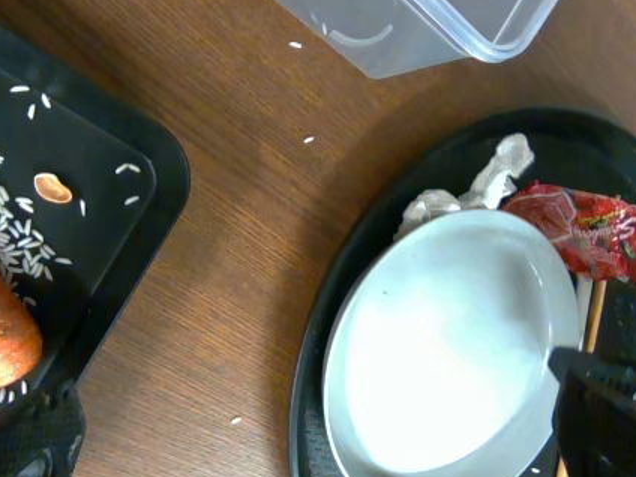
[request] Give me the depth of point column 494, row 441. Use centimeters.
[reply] Around 32.4 centimeters
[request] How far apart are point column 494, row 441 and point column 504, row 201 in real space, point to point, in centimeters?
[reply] Around 16.0 centimeters
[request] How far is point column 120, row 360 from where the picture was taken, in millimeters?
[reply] Around 235 millimeters
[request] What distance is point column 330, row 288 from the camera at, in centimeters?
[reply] Around 26.3 centimeters
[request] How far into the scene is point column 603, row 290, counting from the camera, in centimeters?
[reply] Around 35.4 centimeters
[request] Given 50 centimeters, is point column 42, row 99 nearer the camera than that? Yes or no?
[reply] Yes
